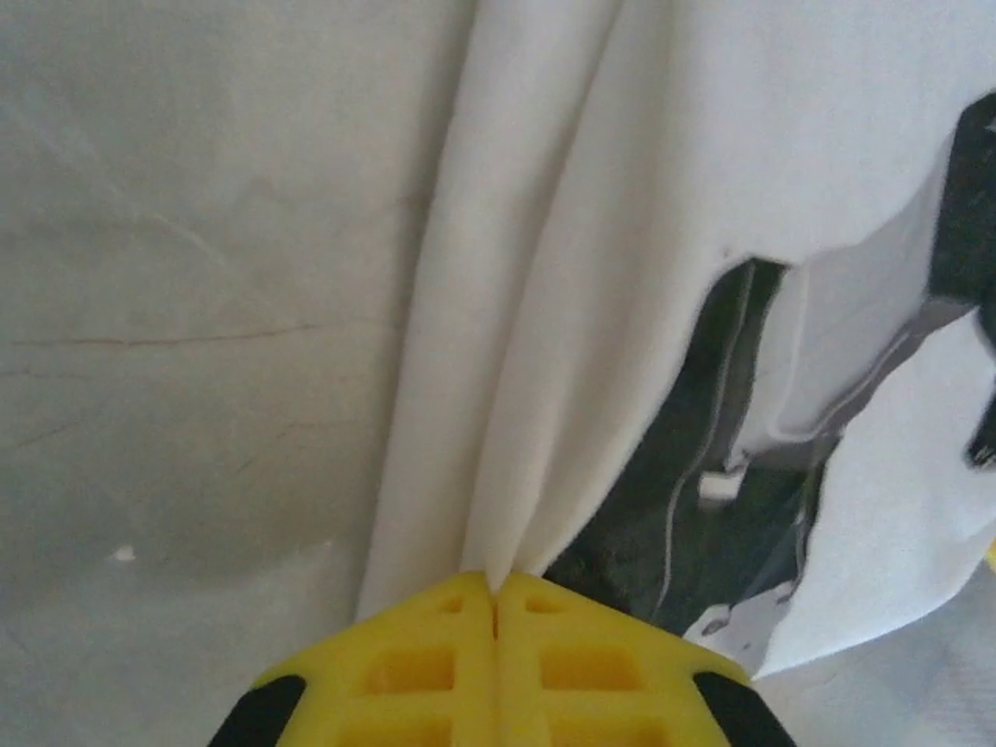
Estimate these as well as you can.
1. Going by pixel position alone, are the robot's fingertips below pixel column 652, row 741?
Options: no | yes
no
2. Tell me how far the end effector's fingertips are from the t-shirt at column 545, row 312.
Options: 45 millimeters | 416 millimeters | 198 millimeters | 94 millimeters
45 millimeters
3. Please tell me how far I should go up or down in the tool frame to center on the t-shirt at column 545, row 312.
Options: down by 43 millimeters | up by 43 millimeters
up by 43 millimeters
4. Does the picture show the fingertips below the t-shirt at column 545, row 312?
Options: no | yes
yes
